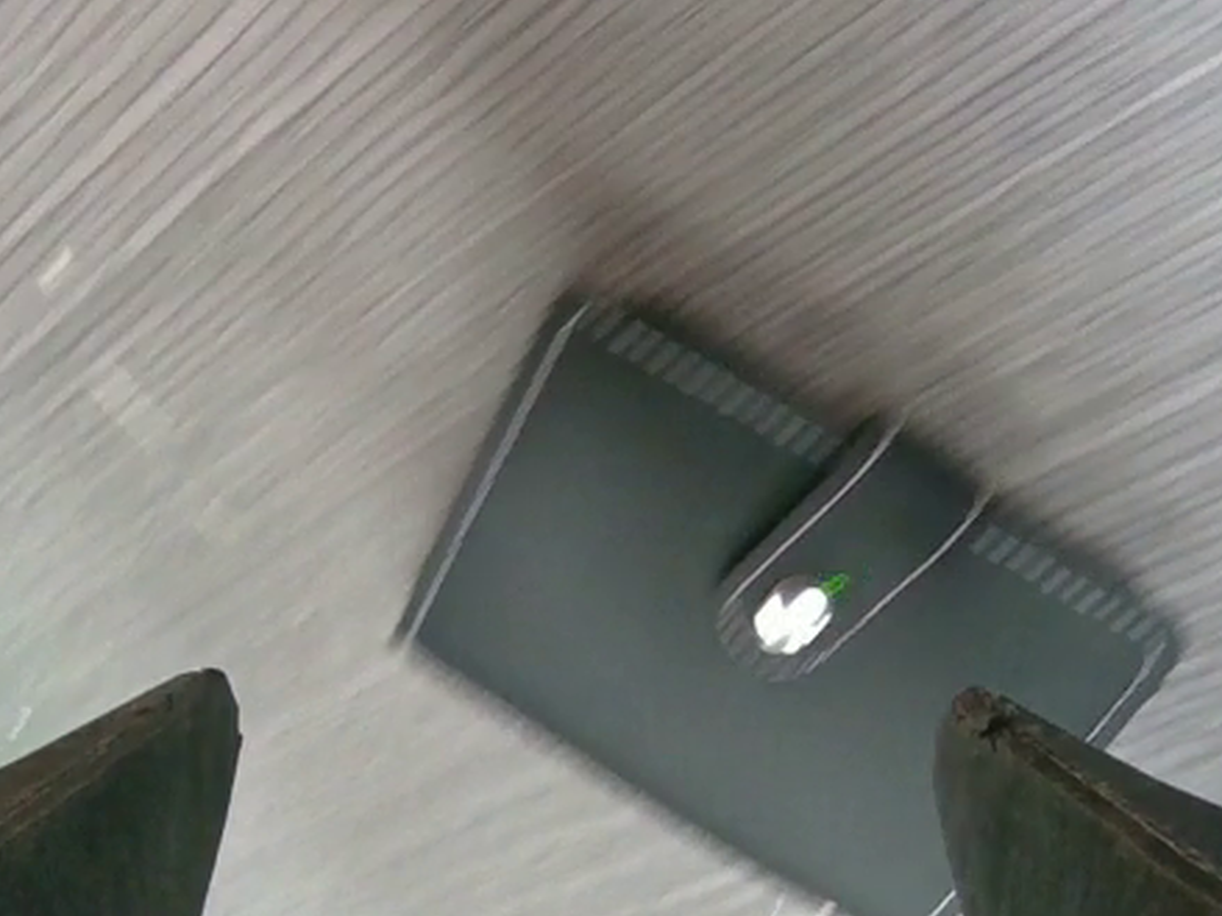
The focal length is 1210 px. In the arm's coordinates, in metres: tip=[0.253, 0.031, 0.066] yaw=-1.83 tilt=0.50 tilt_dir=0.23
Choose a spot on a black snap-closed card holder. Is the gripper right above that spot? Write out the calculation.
Black snap-closed card holder: pixel (727, 583)
Going straight down, the gripper lands at: (655, 566)
Offset right in the picture ≈ 0.011 m
Offset up in the picture ≈ 0.000 m
Picture right, in the arm's axes = (cos(yaw), sin(yaw)) = (cos(-1.83), sin(-1.83)) = (-0.256, -0.967)
Picture up, in the arm's axes = (-sin(yaw), cos(yaw)) = (0.967, -0.256)
Move = offset right × picture right + offset up × picture up = 0.011 × (-0.256, -0.967) + 0.000 × (0.967, -0.256) = (-0.003, -0.011) m
Goal = tip + move = (0.253, 0.031) + (-0.003, -0.011) = (0.250, 0.020) m
Distance to move = √((-0.003)² + (-0.011)²) = 0.011 m
Lined up (within 0.02 m)? 0.011 < 0.02, so yes
